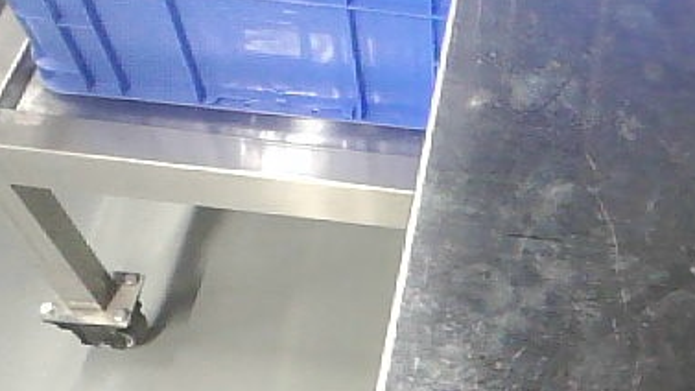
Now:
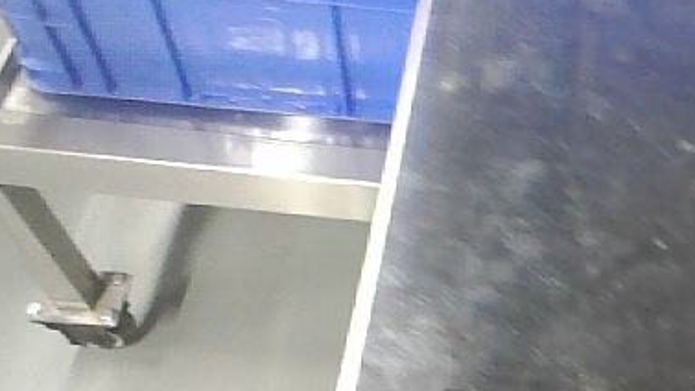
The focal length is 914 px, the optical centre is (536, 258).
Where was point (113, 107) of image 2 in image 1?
[127, 109]
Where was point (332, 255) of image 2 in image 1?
[344, 259]
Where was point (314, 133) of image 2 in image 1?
[328, 137]
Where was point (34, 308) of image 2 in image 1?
[46, 308]
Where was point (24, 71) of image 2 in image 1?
[39, 71]
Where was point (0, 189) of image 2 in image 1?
[14, 189]
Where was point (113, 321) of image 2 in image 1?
[125, 322]
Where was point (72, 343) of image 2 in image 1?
[84, 343]
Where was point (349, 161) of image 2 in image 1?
[363, 166]
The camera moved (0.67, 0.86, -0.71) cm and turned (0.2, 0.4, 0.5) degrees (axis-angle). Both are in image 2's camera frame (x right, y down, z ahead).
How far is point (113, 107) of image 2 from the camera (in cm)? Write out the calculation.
Match in image 1: (127, 109)
Lens distortion: small
With the camera's turn undone = (127, 109) rotated by (-0.2, -0.4, -0.5) degrees = (118, 115)
Shift in y = 115 - 107 = 8 px, too small to triangulate
Depth ≈ 79.3 cm
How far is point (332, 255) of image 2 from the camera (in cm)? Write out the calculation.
Match in image 1: (344, 259)
Lens distortion: small
With the camera's turn undone = (344, 259) rotated by (-0.2, -0.4, -0.5) degrees = (337, 264)
Shift in y = 264 - 255 = 9 px, too small to triangulate
Depth ≈ 123.0 cm
